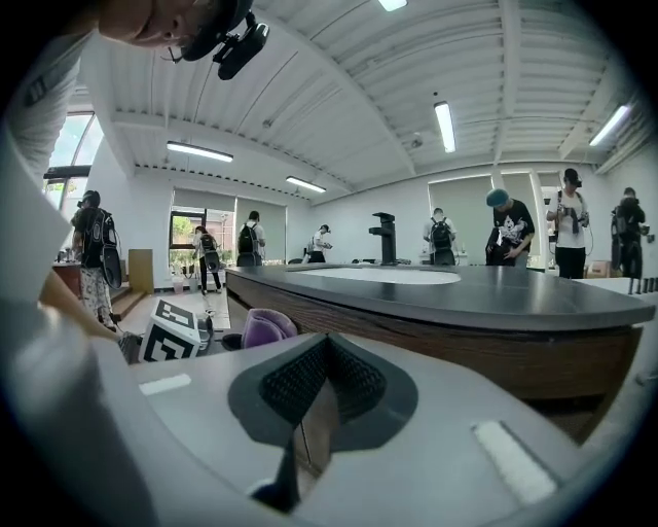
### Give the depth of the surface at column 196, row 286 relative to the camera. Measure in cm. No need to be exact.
301 cm

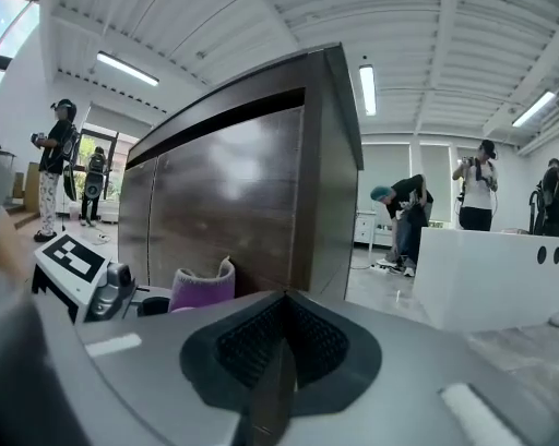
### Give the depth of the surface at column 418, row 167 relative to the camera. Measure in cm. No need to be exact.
293 cm

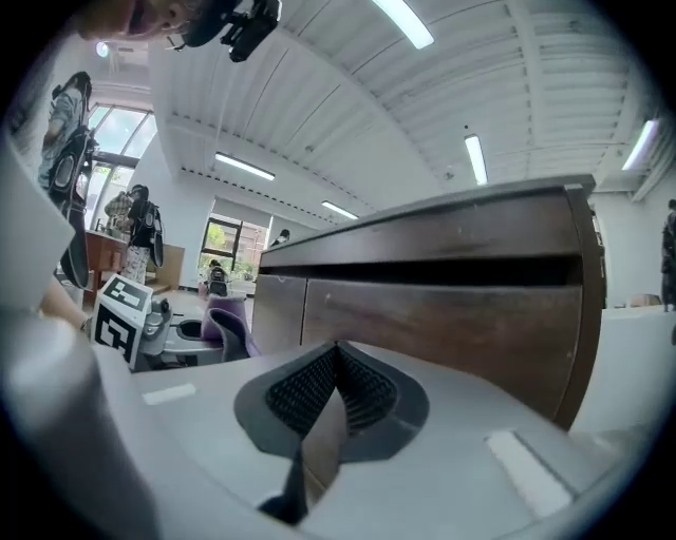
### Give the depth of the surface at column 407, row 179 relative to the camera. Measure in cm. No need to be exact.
290 cm

